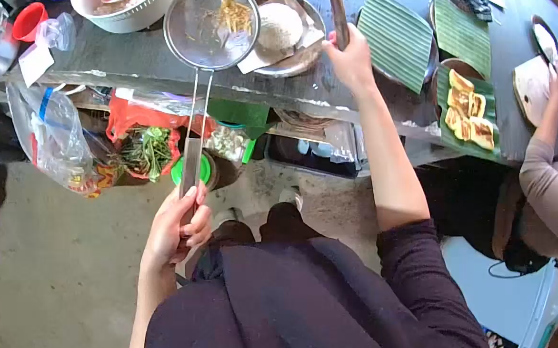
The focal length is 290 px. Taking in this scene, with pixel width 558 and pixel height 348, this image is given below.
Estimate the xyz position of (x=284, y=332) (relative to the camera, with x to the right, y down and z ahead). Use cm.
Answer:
(0.8, 12.2, 20.2)

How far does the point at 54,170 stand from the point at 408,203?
1.111 meters

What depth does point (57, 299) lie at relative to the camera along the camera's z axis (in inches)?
49.68

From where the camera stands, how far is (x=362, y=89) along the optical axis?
0.388 meters

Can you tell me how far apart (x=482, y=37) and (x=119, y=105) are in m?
1.081

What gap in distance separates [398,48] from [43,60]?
0.743 m

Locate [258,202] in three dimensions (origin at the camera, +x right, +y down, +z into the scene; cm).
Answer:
(-9.8, 13.6, 140.1)

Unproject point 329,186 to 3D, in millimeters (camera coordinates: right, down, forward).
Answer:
(256, 65, 1468)

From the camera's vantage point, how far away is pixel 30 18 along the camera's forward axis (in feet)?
1.412

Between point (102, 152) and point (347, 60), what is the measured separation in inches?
43.04

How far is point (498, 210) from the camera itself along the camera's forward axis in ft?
2.249

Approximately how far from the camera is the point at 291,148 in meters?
1.346

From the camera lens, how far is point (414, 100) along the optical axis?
1.670ft

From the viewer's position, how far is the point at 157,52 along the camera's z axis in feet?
1.572

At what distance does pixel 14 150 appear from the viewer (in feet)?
3.251

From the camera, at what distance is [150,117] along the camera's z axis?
35.34 inches
